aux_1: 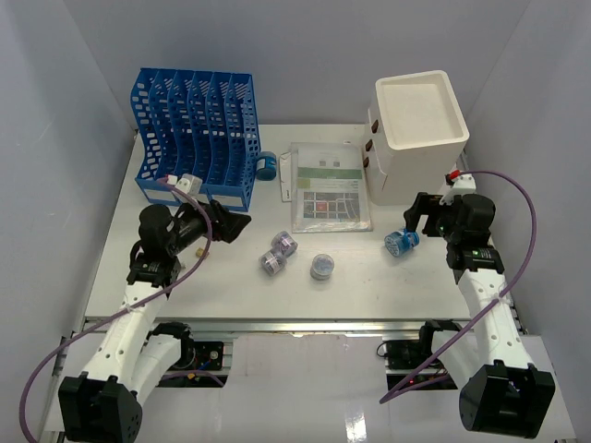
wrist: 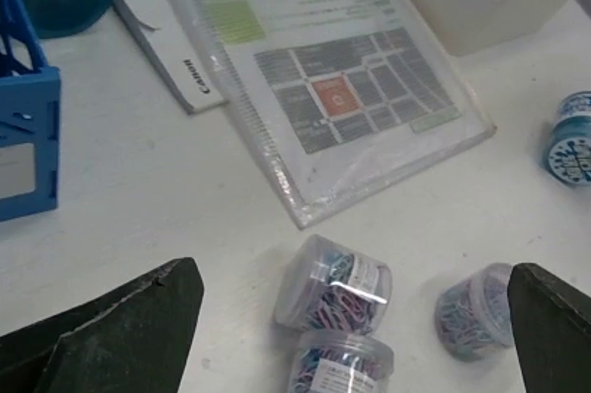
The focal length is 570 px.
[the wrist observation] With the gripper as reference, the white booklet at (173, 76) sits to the left.
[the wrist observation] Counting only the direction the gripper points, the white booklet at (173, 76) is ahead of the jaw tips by 9.7 inches.
